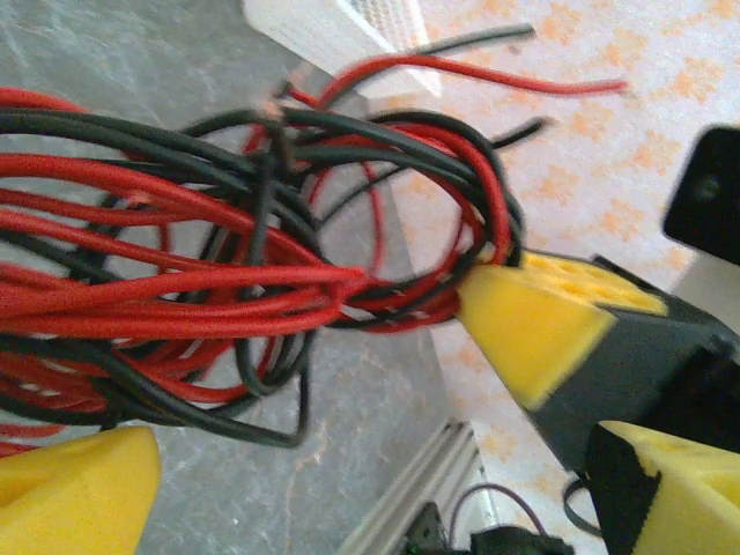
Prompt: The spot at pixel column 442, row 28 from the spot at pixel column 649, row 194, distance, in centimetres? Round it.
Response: 39

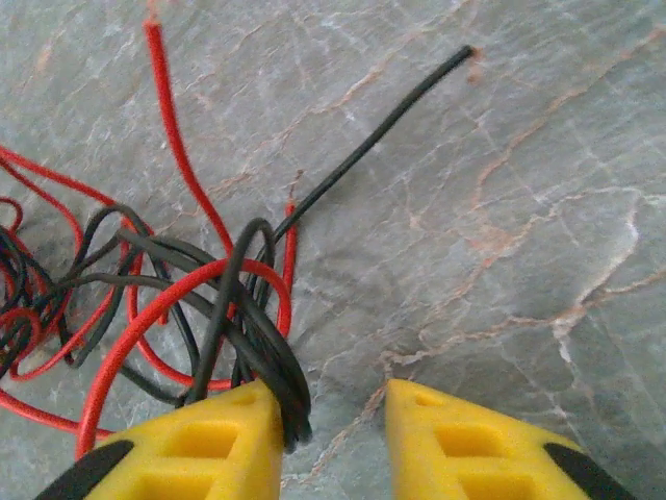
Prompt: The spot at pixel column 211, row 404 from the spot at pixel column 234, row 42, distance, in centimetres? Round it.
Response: 15

